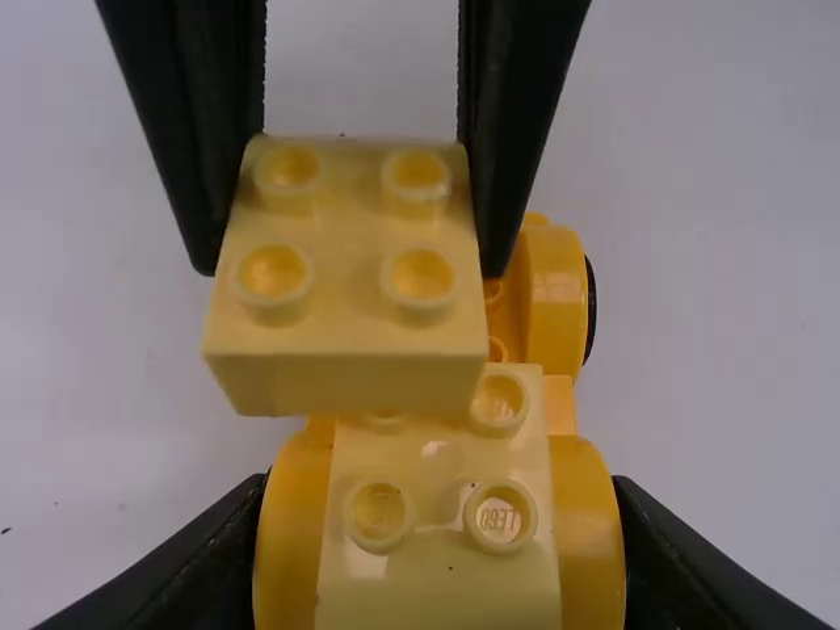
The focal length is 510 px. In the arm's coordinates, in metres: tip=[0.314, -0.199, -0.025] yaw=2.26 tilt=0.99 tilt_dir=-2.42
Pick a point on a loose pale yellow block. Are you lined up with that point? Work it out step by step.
Loose pale yellow block: pixel (349, 341)
Where the gripper would land if it went straight down: (433, 505)
Gap right in the picture ≈ -0.007 m
Gap up in the picture ≈ 0.009 m
Picture right, in the arm's axes = (cos(yaw), sin(yaw)) = (cos(2.26), sin(2.26)) = (-0.636, 0.772)
Picture up, in the arm's axes = (-sin(yaw), cos(yaw)) = (-0.772, -0.636)
Move = gap right × picture right + gap up × picture up = -0.007 × (-0.636, 0.772) + 0.009 × (-0.772, -0.636) = (-0.002, -0.011) m
Target = tip + move = (0.314, -0.199) + (-0.002, -0.011) = (0.312, -0.210) m
Distance to move = √((-0.002)² + (-0.011)²) = 0.011 m
Lined up (within 0.02 m)? 0.011 < 0.02, so yes
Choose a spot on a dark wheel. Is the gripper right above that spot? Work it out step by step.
Dark wheel: pixel (591, 314)
Where the gripper would land if it went straight down: (433, 505)
Gap right in the picture ≈ 0.033 m
Gap up in the picture ≈ 0.035 m
Picture right, in the arm's axes = (cos(yaw), sin(yaw)) = (cos(2.26), sin(2.26)) = (-0.636, 0.772)
Picture up, in the arm's axes = (-sin(yaw), cos(yaw)) = (-0.772, -0.636)
Move = gap right × picture right + gap up × picture up = 0.033 × (-0.636, 0.772) + 0.035 × (-0.772, -0.636) = (-0.048, 0.003) m
Target = tip + move = (0.314, -0.199) + (-0.048, 0.003) = (0.266, -0.196) m
Distance to move = √((-0.048)² + 0.003²) = 0.048 m
Lined up (within 0.02 m)? 0.048 ≥ 0.02, so no
